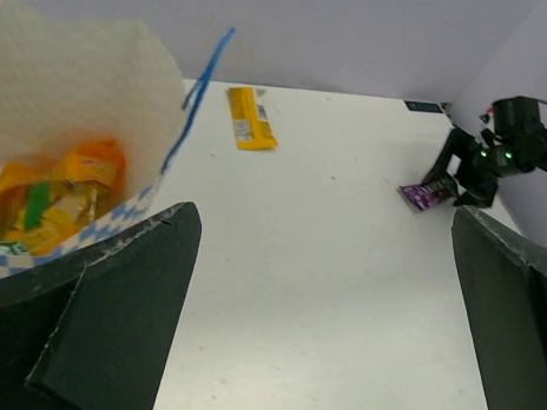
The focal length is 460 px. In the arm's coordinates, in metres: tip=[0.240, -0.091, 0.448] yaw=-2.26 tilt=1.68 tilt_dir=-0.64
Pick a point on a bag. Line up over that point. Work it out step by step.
Bag: at (57, 86)
Spot straight below the gripper: below the picture
Offset right in the picture ~ -0.178 m
Offset up in the picture ~ 0.267 m
Picture right, in the arm's axes = (cos(yaw), sin(yaw)) = (cos(-2.26), sin(-2.26)) = (-0.636, -0.772)
Picture up, in the arm's axes = (-sin(yaw), cos(yaw)) = (0.772, -0.636)
Move = offset right * picture right + offset up * picture up = -0.178 * (-0.636, -0.772) + 0.267 * (0.772, -0.636) = (0.319, -0.032) m
Goal = tip + move = (0.240, -0.091) + (0.319, -0.032) = (0.559, -0.123) m
Length of the move = sqrt(0.319**2 + (-0.032)**2) = 0.321 m
Lined up before the move (within 0.02 m)? 0.321 >= 0.02, so no
